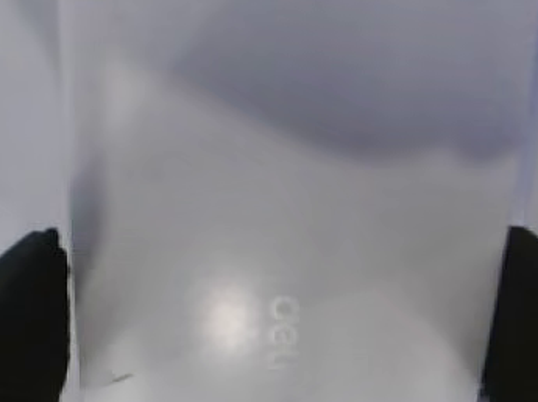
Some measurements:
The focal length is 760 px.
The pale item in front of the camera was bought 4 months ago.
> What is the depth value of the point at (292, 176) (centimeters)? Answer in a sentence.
The z-distance from the camera to the point at (292, 176) is 10.5cm.
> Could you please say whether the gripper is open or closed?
The gripper is open, with its fingers wide apart.
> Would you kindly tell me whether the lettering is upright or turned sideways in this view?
The lettering is turned sideways.
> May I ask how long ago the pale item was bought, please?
4 months ago.
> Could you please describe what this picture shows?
It is a blurry close-up of a smooth, shiny, pale grey-white item with raised lettering and a bright spot of glare, with dark gripper fingers at the left and right edges.
